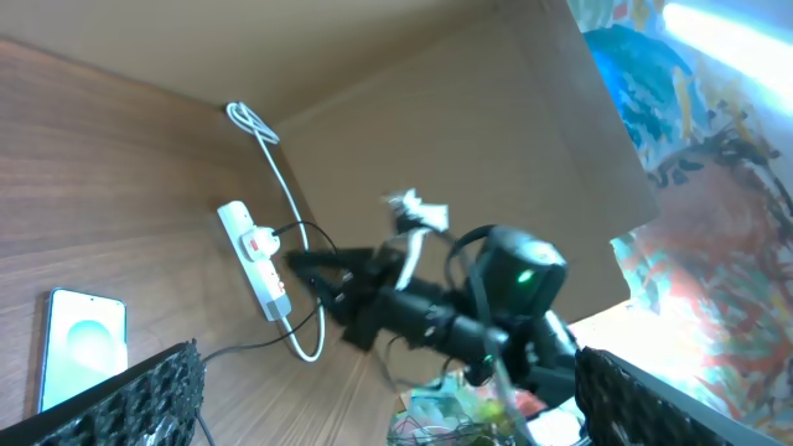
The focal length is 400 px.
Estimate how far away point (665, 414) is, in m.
0.068
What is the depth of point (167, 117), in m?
0.621
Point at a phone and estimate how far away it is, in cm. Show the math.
Location: (87, 317)
Edges: (45, 349), (126, 358)
Apparent span = √((126 − 45)² + (358 − 349)²) = 81 px
True span ≈ 6.6 cm
Distance = focal length × true span ÷ apparent span = 400 × 6.6 ÷ 81 = 32.6 cm
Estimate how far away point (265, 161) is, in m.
0.912
